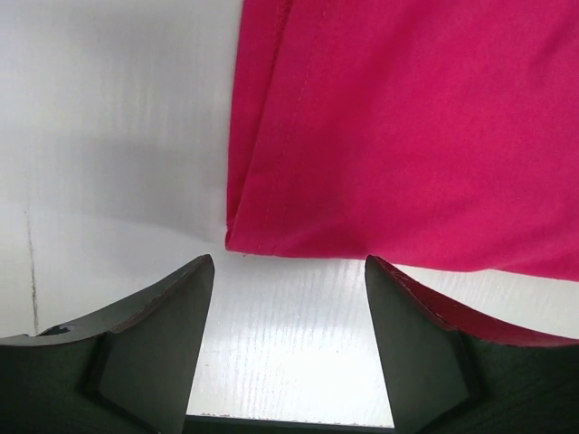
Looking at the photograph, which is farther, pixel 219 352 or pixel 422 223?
pixel 219 352

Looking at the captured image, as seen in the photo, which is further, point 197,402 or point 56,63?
point 197,402

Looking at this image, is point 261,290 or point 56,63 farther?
point 261,290

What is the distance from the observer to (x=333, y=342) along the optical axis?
0.183m

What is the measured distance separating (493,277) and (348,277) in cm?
7.4

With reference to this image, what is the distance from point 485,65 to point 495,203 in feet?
0.195

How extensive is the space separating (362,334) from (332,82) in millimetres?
123

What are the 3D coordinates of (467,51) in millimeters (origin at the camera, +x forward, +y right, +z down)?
(139, 69, -68)

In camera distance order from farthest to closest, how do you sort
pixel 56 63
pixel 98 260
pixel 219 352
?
pixel 219 352
pixel 98 260
pixel 56 63

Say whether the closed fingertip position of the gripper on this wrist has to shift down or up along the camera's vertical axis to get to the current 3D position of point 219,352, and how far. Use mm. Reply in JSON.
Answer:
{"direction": "down", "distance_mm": 49}

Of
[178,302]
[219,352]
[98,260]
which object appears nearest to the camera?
[178,302]

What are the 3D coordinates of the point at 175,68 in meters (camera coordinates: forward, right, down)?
(0.135, -0.045, -0.059)

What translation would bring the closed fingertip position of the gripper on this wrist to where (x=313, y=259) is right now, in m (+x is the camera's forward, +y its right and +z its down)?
(0.017, 0.012, 0.000)

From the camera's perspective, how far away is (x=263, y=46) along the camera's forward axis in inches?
5.26

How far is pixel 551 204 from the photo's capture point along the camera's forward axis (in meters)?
0.162

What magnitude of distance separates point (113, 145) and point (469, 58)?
5.77 inches

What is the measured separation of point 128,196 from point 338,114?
0.094 meters

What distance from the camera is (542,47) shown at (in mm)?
141

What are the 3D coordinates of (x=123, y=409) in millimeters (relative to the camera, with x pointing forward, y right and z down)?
(73, -35, 39)

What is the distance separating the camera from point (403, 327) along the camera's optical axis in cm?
10.1

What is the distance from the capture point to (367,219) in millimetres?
157

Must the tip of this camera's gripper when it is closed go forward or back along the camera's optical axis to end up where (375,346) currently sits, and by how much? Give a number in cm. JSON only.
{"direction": "forward", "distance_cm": 3.6}

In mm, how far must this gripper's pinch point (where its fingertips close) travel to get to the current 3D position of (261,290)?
28

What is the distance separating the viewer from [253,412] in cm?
19.5

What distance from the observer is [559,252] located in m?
0.169

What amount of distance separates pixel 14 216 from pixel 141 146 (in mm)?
64

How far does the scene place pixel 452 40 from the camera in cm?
13.7
